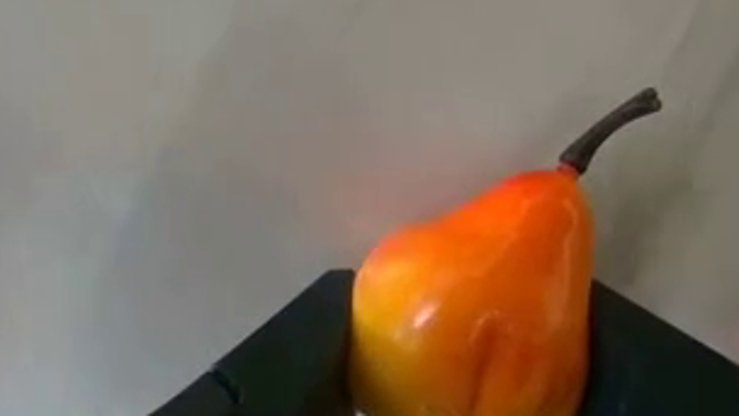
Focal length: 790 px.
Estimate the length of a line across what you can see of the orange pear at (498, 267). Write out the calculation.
Real size ≈ 2.5 cm
Edges: (385, 237), (589, 291)
Size in pixels = √((589 - 385)² + (291 - 237)²) = 211 px
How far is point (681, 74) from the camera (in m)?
0.11
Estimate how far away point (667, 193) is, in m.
0.12
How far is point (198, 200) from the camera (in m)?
0.11
